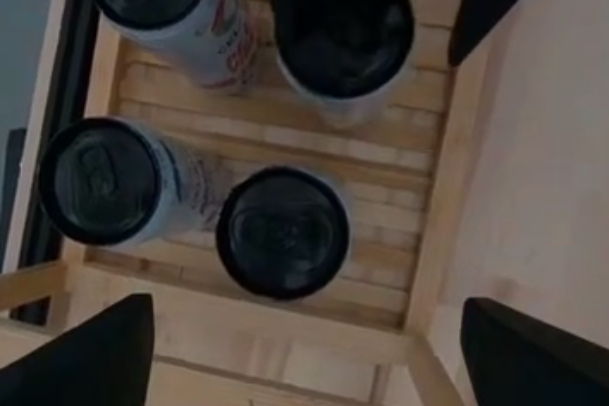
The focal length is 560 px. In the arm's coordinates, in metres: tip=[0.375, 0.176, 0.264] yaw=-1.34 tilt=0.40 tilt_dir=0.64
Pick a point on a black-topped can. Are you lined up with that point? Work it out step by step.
Black-topped can: pixel (281, 231)
Where the gripper would land: (356, 266)
Gap right in the picture ≈ -0.027 m
Gap up in the picture ≈ 0.022 m
Picture right, in the arm's axes = (cos(yaw), sin(yaw)) = (cos(-1.34), sin(-1.34)) = (0.229, -0.973)
Picture up, in the arm's axes = (-sin(yaw), cos(yaw)) = (0.973, 0.229)
Move = gap right * picture right + gap up * picture up = -0.027 * (0.229, -0.973) + 0.022 * (0.973, 0.229) = (0.015, 0.031) m
Goal = tip + move = (0.375, 0.176) + (0.015, 0.031) = (0.390, 0.207) m
Length of the move = sqrt(0.015^2 + 0.031^2) = 0.034 m
Lined up (within 0.02 m)? 0.034 >= 0.02, so no
